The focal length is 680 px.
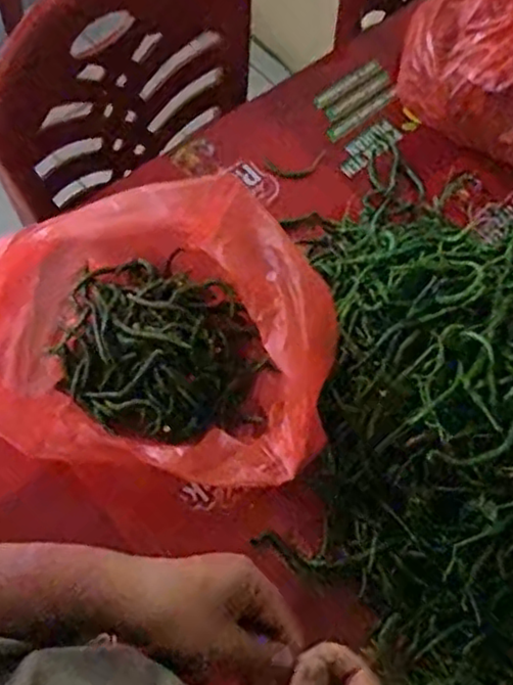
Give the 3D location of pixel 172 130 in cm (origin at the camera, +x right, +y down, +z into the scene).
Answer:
(-11.9, -29.9, 96.5)

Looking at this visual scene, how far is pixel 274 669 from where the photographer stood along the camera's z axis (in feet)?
1.34

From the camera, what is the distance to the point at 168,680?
36.7cm

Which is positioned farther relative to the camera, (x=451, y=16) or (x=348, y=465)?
(x=451, y=16)

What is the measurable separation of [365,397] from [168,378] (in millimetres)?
180

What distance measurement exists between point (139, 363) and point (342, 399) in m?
0.19

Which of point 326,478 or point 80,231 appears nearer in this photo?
point 80,231

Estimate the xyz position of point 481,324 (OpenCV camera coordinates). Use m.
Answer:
(0.193, -0.015, 0.592)

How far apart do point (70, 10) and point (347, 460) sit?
1.848 feet

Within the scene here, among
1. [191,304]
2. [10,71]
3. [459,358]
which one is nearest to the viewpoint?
[459,358]

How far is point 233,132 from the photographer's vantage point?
815 mm

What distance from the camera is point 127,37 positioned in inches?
32.44

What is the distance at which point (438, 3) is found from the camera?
79.8 centimetres

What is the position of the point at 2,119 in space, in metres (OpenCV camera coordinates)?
(-0.285, -0.251, 0.760)

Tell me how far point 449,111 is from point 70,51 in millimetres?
437

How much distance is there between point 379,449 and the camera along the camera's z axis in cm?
61.2

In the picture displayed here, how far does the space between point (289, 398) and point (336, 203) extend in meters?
0.34

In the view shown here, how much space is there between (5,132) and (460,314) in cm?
53.9

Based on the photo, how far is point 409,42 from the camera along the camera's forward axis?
83.3cm

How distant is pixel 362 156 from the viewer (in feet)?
2.71

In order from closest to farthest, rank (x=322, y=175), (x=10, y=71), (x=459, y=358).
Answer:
(x=459, y=358), (x=10, y=71), (x=322, y=175)

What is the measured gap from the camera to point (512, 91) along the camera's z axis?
74.6cm

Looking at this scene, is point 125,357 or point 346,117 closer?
point 125,357
